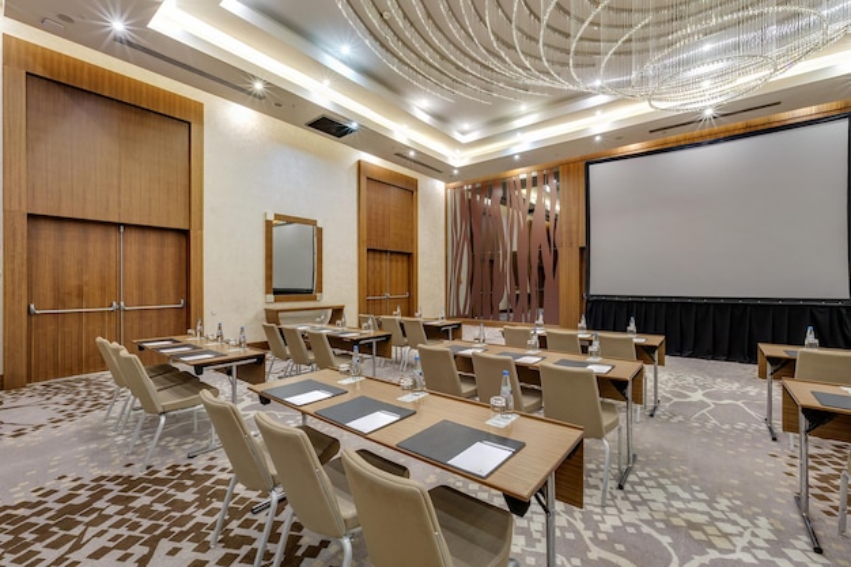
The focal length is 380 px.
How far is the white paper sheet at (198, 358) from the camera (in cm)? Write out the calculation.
Opposite edges: (179, 359), (216, 355)
True span ≈ 33.2 cm
Span in pixels = √((216 - 179)² + (359 - 355)²) = 37 px
Distance = focal length · true span / span in pixels = 380 · 33.2 / 37 = 341.0 cm
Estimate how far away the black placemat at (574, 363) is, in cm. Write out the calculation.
Opposite edges: (555, 361), (588, 365)
True span ≈ 28.1 cm
Span in pixels = √((588 - 555)² + (365 - 361)²) = 33 px
Distance = focal length · true span / span in pixels = 380 · 28.1 / 33 = 323.6 cm
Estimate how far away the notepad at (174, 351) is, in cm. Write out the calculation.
Opposite edges: (159, 352), (193, 349)
True span ≈ 34.6 cm
Span in pixels = √((193 - 159)² + (352 - 349)²) = 34 px
Distance = focal length · true span / span in pixels = 380 · 34.6 / 34 = 386.7 cm
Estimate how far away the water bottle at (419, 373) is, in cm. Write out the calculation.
Opposite edges: (417, 351), (424, 390)
True span ≈ 25.2 cm
Span in pixels = √((424 - 417)² + (390 - 351)²) = 40 px
Distance = focal length · true span / span in pixels = 380 · 25.2 / 40 = 239.4 cm
